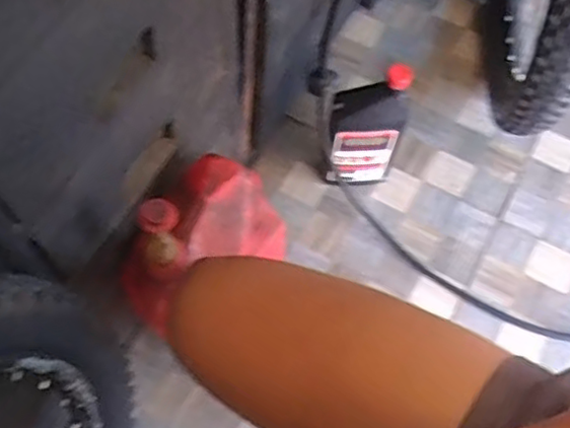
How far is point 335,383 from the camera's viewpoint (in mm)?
456

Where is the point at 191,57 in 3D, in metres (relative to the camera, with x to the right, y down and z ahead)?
(-0.099, -0.165, 0.688)

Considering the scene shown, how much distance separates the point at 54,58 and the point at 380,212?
2.273ft

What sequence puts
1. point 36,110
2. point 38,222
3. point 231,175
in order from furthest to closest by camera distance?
point 231,175
point 38,222
point 36,110

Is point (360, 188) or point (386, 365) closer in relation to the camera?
point (386, 365)

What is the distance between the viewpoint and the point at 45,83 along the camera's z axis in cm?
47.1

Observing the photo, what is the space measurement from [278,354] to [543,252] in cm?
73.1

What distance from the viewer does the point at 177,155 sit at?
2.576 ft

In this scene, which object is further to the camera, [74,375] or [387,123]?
[387,123]

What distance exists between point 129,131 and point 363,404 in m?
0.353

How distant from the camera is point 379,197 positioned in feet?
3.558

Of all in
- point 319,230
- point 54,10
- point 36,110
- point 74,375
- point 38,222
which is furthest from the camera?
point 319,230

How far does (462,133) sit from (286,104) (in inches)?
12.32

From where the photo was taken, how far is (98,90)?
55.5cm

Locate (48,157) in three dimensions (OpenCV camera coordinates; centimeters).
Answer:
(-19.1, -4.5, 52.4)

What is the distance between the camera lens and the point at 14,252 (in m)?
0.549

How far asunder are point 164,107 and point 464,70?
0.692 m

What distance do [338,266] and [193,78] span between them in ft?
1.442

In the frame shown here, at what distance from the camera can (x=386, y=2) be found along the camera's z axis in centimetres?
126.9

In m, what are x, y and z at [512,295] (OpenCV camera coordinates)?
(0.354, 0.127, 1.025)

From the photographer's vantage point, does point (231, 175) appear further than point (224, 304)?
Yes

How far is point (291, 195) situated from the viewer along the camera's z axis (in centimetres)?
107.3

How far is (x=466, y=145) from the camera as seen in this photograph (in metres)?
1.143
